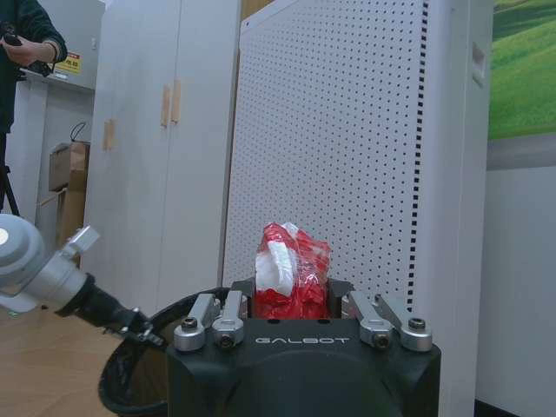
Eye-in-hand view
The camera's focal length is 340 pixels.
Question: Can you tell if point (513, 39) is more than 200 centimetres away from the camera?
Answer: No

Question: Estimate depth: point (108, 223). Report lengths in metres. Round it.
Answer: Roughly 1.72 metres.

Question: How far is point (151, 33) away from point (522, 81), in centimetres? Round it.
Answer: The distance is about 140 centimetres.

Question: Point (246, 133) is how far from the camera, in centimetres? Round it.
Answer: The depth is 89 centimetres.

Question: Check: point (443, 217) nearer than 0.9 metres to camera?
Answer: Yes

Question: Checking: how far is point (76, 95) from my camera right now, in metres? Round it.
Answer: 2.31 metres or so.

